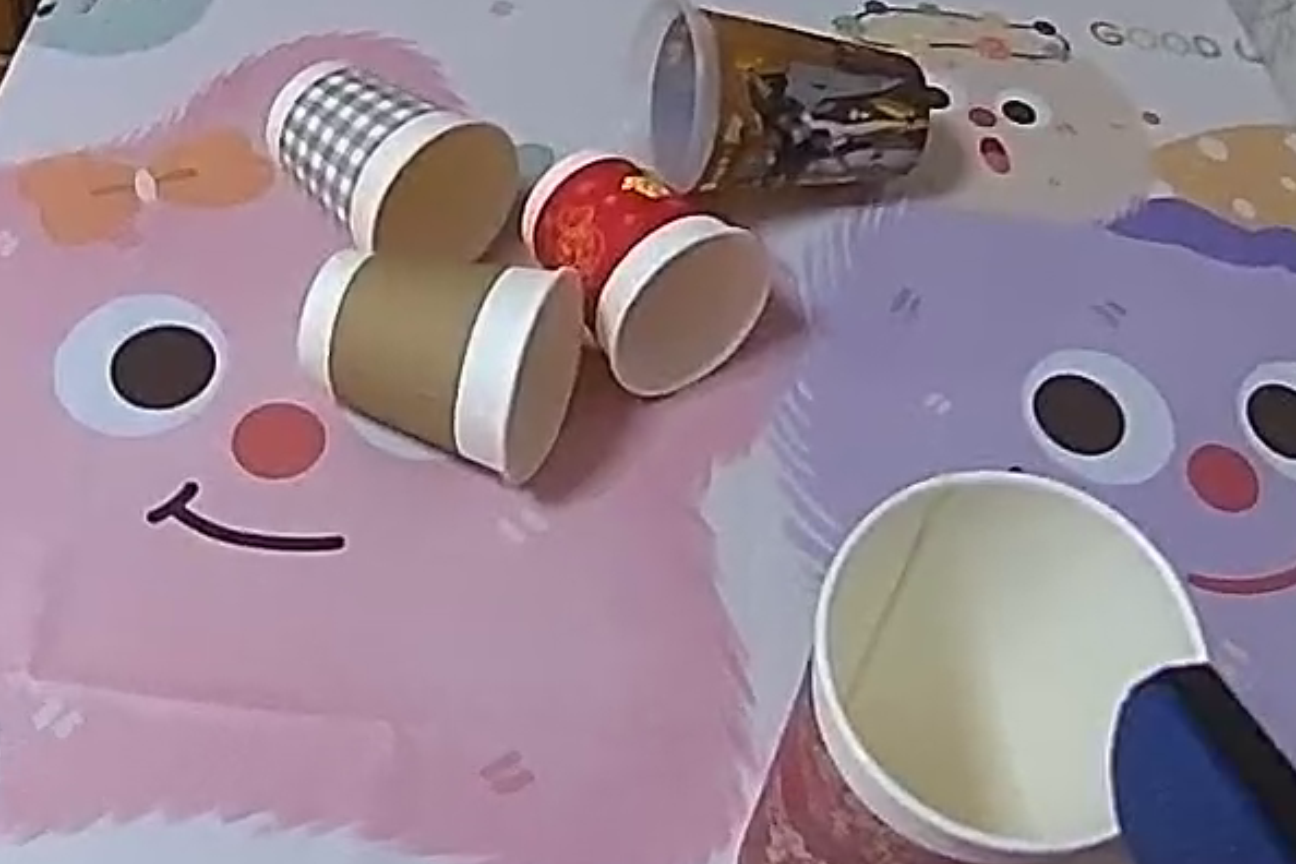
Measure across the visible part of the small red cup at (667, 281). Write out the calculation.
True span ≈ 10.3 cm
Edges: (582, 153), (721, 362)
Span in pixels = √((721 - 582)² + (362 - 153)²) = 251 px
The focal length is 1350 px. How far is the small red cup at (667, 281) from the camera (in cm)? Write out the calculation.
Distance = focal length · true span / span in pixels = 1350 · 10.3 / 251 = 55.4 cm
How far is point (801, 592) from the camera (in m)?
0.491
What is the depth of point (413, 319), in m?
0.489
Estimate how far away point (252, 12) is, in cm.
71.0
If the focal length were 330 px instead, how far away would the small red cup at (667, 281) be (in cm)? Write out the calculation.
Distance = focal length · true span / span in pixels = 330 · 10.3 / 251 = 13.5 cm
